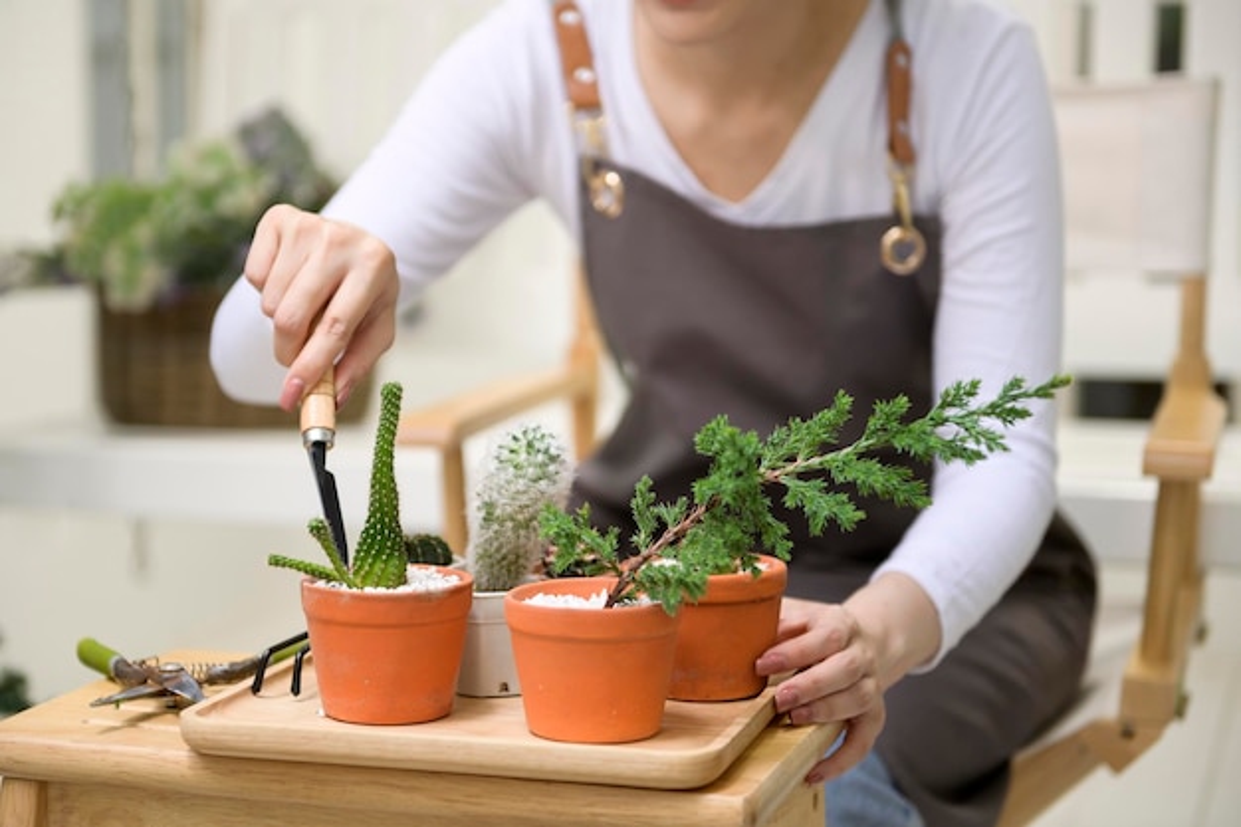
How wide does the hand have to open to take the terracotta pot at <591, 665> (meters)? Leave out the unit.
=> 0.09
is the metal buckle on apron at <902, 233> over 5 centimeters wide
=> no
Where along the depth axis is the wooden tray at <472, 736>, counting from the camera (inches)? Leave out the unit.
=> 51
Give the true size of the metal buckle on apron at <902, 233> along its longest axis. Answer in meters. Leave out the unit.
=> 0.08
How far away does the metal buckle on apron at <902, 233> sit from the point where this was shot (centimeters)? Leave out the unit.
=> 190
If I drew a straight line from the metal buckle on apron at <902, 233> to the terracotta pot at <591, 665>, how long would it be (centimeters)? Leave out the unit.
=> 70
